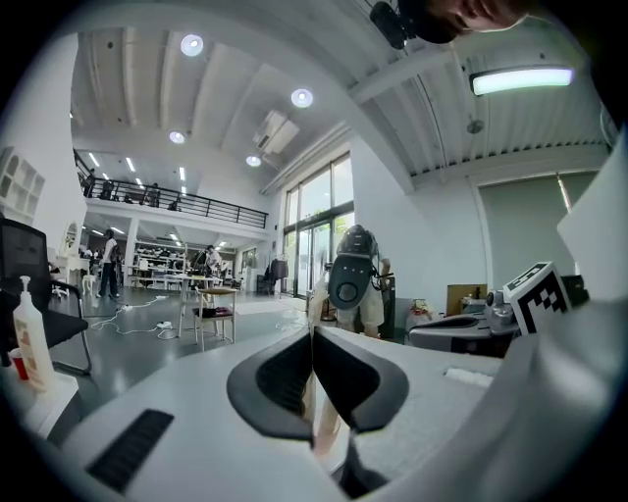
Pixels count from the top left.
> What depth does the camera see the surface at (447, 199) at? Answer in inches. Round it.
Depth: 70 inches.
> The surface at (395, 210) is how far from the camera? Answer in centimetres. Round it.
About 238 centimetres from the camera.
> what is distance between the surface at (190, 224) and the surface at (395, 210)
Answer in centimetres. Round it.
Somewhere around 575 centimetres.
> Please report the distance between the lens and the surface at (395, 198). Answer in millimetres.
Estimated at 2385 millimetres.
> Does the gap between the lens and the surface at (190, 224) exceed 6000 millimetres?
nope
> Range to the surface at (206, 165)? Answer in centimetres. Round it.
Its depth is about 425 centimetres.
